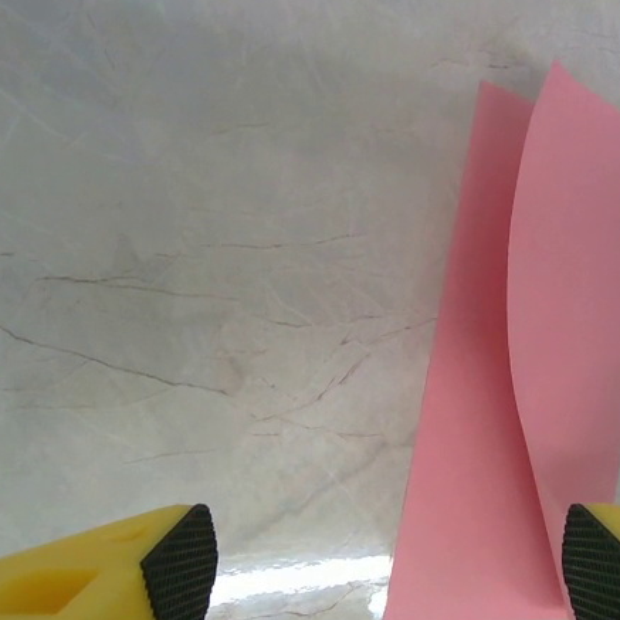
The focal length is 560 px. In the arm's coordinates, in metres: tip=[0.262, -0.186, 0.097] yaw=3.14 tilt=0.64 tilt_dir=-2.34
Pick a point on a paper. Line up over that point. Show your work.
Paper: at (505, 450)
Where the gripper would land: (260, 440)
Gap right in the picture ≈ 0.089 m
Gap up in the picture ≈ -0.013 m
Picture right, in the arm's axes = (cos(yaw), sin(yaw)) = (cos(3.14), sin(3.14)) = (-1.000, 0.002)
Picture up, in the arm's axes = (-sin(yaw), cos(yaw)) = (-0.002, -1.000)
Move = gap right × picture right + gap up × picture up = 0.089 × (-1.000, 0.002) + (-0.013) × (-0.002, -1.000) = (-0.089, 0.013) m
Goal = tip + move = (0.262, -0.186) + (-0.089, 0.013) = (0.173, -0.173) m
Distance to move = √((-0.089)² + 0.013²) = 0.090 m
Already lined up (within 0.02 m)? 0.090 ≥ 0.02, so no
